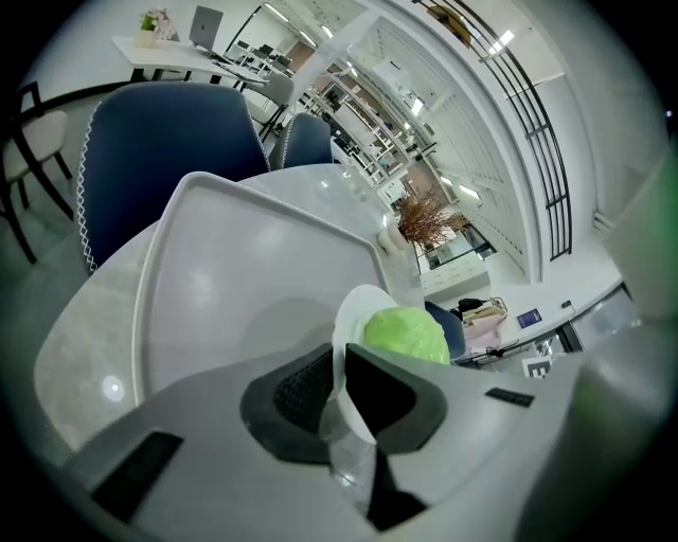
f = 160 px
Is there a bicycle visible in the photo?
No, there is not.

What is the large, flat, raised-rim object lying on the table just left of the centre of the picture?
It is a light grey tray.

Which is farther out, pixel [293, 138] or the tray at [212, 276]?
Pixel [293, 138].

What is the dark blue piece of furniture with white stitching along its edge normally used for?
It is normally used for sitting on.

